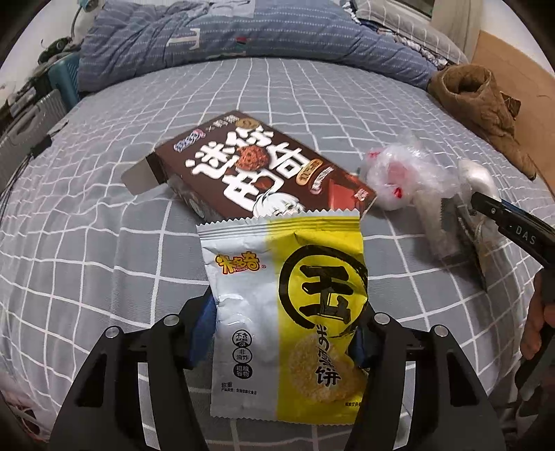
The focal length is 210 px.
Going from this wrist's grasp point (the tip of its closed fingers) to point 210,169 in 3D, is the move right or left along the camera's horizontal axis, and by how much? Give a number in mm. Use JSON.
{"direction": "left", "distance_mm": 42}

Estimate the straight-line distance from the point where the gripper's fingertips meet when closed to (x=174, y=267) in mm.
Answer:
72

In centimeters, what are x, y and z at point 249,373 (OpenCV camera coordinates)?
(-1.0, 5.9, 7.1)

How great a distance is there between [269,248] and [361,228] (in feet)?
0.390

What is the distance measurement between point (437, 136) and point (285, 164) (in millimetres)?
386

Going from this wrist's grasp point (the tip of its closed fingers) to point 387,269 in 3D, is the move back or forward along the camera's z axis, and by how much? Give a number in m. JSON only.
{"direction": "forward", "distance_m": 0.022}

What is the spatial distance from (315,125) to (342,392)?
29.3 cm

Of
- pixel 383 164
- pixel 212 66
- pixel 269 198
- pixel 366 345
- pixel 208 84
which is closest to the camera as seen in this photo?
pixel 366 345

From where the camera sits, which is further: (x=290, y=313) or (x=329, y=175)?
(x=329, y=175)

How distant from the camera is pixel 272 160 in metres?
0.142

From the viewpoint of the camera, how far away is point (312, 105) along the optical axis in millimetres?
315

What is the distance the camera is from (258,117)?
27.7 centimetres

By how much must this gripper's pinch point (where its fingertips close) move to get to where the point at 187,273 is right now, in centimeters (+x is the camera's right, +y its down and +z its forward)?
(-6.1, -0.3, 0.7)

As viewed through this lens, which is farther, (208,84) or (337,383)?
(208,84)

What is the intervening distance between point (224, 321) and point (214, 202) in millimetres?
67

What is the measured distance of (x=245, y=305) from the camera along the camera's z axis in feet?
0.280

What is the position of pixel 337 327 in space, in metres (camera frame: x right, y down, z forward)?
(0.023, 0.037, 0.072)

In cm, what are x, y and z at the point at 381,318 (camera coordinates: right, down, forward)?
(4.2, 3.6, 7.1)

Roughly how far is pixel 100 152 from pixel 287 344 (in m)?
0.350

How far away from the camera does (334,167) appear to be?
0.488 ft

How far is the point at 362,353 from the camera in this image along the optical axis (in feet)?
0.197

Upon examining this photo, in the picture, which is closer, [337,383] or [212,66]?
[337,383]

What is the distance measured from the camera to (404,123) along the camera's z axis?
1.047 feet

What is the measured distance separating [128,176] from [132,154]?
0.113 meters

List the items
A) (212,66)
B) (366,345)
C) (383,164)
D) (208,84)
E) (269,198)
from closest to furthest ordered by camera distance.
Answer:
(366,345), (269,198), (383,164), (208,84), (212,66)

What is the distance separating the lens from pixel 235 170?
0.134 meters

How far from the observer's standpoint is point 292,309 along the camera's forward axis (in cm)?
7.9
